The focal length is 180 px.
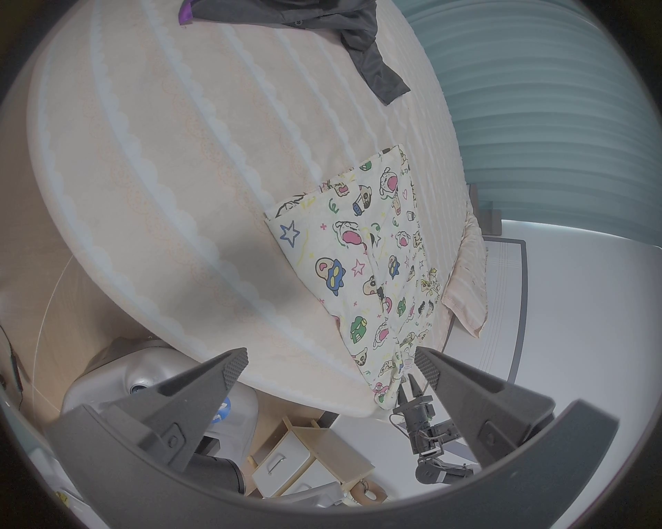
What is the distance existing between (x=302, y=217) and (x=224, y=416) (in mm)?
469

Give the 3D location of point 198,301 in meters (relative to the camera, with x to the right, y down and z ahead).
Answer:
(-0.121, 0.034, 0.139)

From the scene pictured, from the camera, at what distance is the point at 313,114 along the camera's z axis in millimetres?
191

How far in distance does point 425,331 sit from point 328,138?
60.4 cm

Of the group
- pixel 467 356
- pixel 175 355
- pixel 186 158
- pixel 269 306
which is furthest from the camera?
pixel 467 356

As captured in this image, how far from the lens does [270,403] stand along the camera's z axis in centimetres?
69.2

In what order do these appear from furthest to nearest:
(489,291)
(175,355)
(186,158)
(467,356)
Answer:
1. (489,291)
2. (467,356)
3. (175,355)
4. (186,158)

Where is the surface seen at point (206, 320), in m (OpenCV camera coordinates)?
(-0.118, 0.053, 0.145)

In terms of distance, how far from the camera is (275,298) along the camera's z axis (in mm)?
192

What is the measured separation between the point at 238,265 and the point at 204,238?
1.59 inches

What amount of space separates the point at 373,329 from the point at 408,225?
238mm

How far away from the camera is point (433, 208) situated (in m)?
0.501

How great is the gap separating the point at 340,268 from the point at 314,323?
3.25 inches

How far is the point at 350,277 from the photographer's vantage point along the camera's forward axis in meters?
0.261

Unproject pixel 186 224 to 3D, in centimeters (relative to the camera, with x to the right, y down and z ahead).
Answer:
(-12.3, -3.5, 12.6)

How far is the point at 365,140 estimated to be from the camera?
10.13 inches

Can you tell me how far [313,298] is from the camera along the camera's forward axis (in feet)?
0.747

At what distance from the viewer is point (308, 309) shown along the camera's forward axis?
0.734 feet

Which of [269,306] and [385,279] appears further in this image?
[385,279]

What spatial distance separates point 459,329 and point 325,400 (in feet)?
3.219

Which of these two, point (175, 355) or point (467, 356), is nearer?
point (175, 355)

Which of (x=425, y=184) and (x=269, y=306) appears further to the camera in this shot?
(x=425, y=184)

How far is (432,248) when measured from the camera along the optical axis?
52.0 cm
